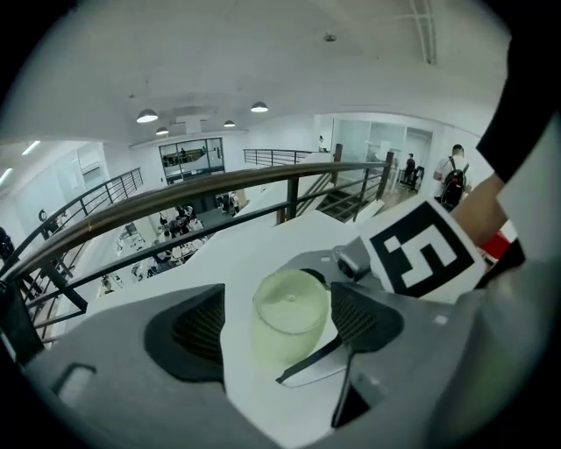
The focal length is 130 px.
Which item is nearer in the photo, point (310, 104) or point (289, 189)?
point (289, 189)

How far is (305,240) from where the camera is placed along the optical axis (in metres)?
0.546

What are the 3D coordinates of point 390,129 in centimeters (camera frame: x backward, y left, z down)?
(-319.6, -379.0, -320.5)

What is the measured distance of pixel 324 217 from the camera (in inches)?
28.01

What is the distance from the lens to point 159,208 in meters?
0.386

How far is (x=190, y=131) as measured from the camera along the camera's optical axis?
4.194 m

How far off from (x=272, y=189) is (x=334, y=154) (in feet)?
8.054

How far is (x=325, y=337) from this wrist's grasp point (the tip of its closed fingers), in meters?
0.267

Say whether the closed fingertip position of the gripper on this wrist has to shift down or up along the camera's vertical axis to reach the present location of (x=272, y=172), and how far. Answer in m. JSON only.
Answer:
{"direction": "up", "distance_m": 0.299}

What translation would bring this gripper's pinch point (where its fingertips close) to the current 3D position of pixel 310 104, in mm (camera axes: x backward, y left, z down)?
(-3425, -1013, -4015)

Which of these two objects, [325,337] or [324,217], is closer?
[325,337]

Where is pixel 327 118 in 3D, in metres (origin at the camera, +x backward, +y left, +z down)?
(-3.968, -1.717, -3.788)

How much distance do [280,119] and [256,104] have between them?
5.336 feet

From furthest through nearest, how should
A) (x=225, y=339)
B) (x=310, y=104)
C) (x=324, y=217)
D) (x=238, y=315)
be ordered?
(x=310, y=104)
(x=324, y=217)
(x=238, y=315)
(x=225, y=339)

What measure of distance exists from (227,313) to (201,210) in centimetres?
756.2

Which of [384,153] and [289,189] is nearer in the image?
[289,189]

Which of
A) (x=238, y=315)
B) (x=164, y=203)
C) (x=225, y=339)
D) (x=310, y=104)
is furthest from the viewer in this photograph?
(x=310, y=104)

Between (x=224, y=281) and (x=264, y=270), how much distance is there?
12.9cm

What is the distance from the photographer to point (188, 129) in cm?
407.1

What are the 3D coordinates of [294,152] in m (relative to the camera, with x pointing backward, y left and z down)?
(-4.771, -0.530, -2.723)

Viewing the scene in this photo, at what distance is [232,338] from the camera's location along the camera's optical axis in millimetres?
239

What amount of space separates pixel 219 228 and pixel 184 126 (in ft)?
20.924

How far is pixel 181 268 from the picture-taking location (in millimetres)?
387

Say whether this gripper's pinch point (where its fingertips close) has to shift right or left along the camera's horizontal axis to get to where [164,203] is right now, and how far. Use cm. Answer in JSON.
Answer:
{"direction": "left", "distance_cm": 43.0}

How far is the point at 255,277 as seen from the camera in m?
0.390

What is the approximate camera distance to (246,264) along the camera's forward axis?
0.432 m

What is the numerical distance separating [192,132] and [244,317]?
6665mm
